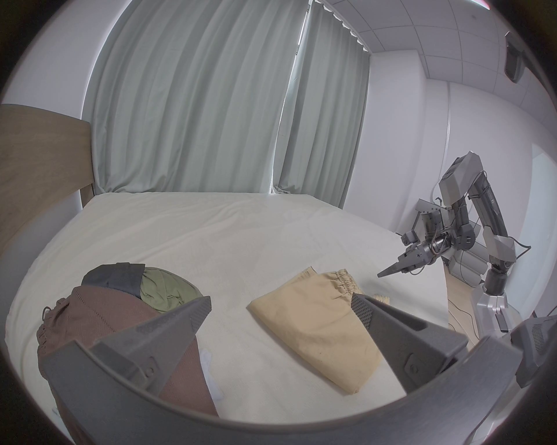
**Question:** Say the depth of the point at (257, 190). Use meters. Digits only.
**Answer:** 1.385

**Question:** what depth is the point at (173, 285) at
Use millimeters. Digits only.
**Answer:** 241

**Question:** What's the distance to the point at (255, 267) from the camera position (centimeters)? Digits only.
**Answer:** 40.3

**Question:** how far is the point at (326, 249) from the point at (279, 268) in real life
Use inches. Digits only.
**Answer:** 9.6

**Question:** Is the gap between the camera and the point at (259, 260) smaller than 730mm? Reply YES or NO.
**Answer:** YES

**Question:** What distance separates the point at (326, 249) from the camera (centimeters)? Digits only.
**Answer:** 57.3

